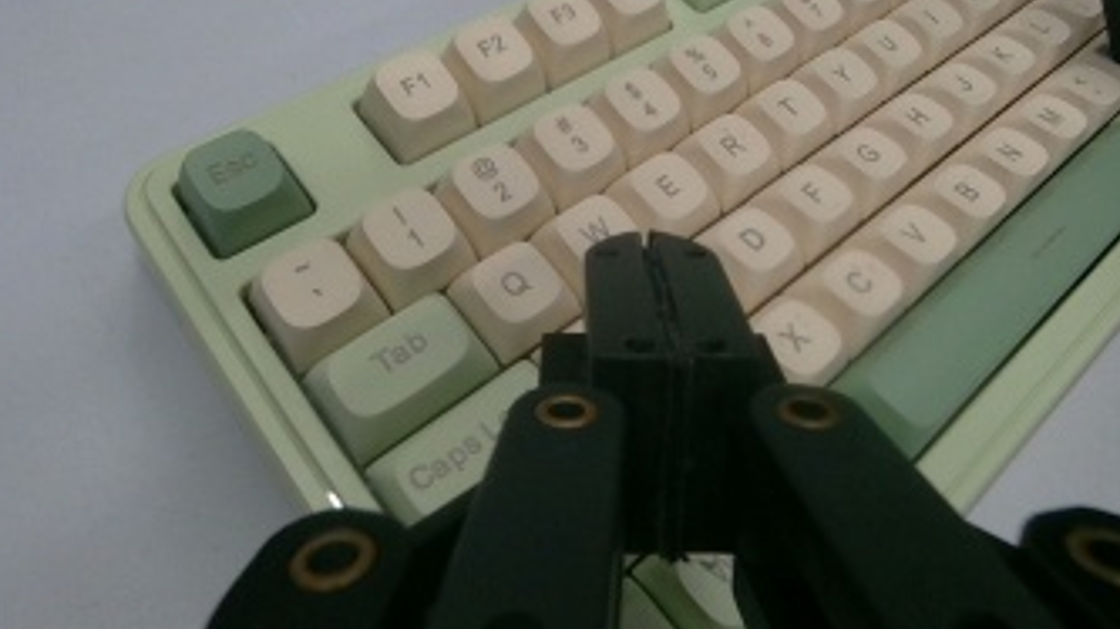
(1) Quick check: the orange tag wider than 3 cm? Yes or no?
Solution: Orange tag not visible.
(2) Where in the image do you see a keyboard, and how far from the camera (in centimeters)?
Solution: [795, 136], 15.6 cm
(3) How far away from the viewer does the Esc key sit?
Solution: 12.7 cm.
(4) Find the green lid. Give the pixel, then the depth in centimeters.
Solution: Can't see any green lid.
